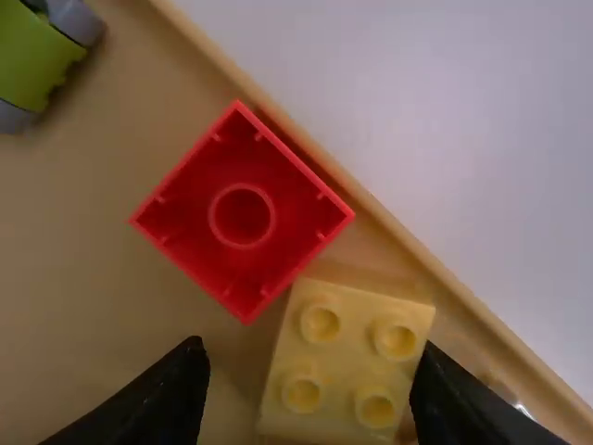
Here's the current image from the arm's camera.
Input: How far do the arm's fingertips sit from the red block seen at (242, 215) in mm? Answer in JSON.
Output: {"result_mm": 43}
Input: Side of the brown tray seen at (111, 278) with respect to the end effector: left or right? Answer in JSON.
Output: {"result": "left"}
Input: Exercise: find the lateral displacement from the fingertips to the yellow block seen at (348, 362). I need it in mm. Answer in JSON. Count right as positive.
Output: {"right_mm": 9}
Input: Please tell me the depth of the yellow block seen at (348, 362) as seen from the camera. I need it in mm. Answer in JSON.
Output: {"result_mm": 75}
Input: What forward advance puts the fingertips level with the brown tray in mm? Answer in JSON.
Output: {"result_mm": 10}
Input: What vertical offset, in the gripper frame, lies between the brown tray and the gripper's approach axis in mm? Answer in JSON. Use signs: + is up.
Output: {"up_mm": 18}
